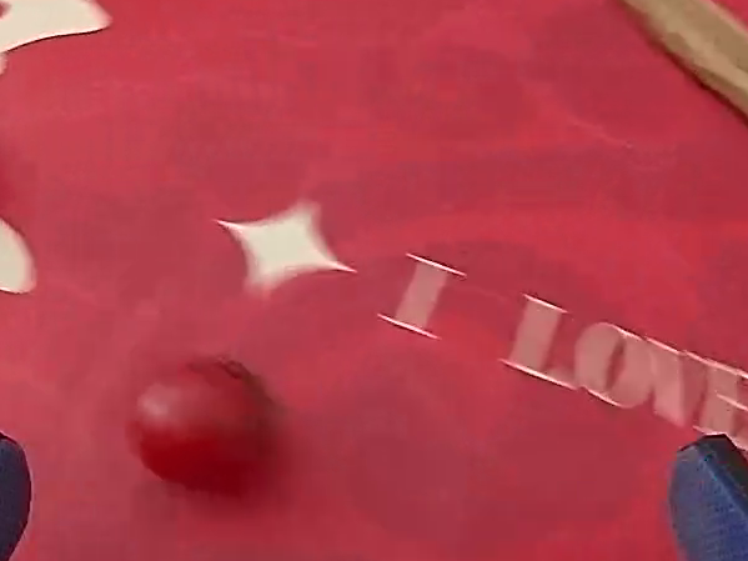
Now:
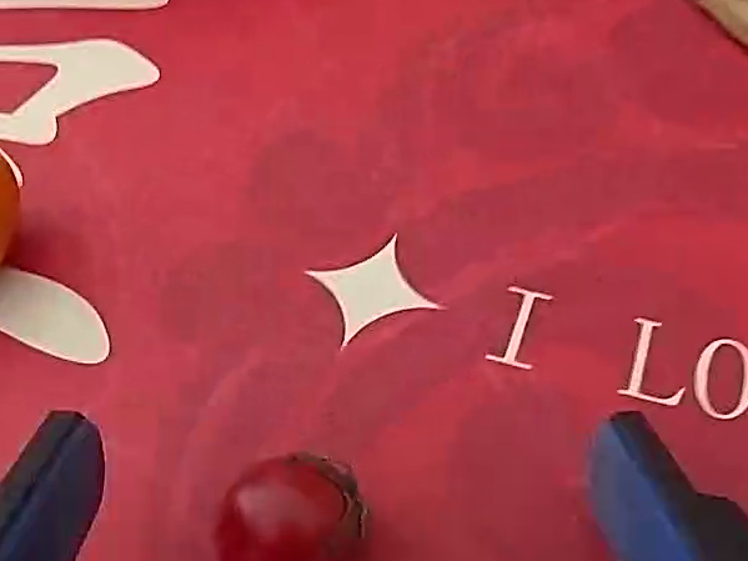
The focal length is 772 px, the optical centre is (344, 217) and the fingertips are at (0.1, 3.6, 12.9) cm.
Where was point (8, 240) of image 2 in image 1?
out of view
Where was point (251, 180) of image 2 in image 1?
[181, 132]
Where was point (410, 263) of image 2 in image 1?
[322, 225]
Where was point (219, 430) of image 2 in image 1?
[125, 365]
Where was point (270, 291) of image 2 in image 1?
[187, 239]
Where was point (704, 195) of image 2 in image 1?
[613, 191]
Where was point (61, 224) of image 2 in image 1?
out of view
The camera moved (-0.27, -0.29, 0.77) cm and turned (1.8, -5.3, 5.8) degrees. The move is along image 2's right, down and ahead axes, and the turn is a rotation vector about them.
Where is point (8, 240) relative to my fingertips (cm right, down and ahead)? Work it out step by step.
In image 1: out of view, so can't triangulate
Estimated depth ≈ 16.7 cm
Right of the camera ≈ -7.8 cm
Down from the camera ≈ 0.5 cm
From the fingertips = (right, down, depth) − fingertips = (-7.8, 0.5, 16.7) − (0.1, 3.6, 12.9) = (-7.9, -3.1, 3.8) cm
Is that point where the fingertips would close? no
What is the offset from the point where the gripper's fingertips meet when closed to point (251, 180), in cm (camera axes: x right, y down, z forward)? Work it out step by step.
In image 1: (181, 132)
Lens distortion: small
With the camera's turn undone = (181, 132) rotated by (-1.8, 5.3, -5.8) degrees = (248, 171)
Disparity in y = 171 − 180 = -9 px, too small to triangulate
Estimated depth ≈ 18.5 cm
Right of the camera = (x − centre x) × depth ÷ focal length = (251 − 344) × 18.5 ÷ 772 = -2.2 cm
Down from the camera = (y − centre y) × depth ÷ focal length = (180 − 217) × 18.5 ÷ 772 = -0.9 cm
From the fingertips = (right, down, depth) − fingertips = (-2.2, -0.9, 18.5) − (0.1, 3.6, 12.9) = (-2.3, -4.5, 5.6) cm
Is that point where the fingertips would close? no
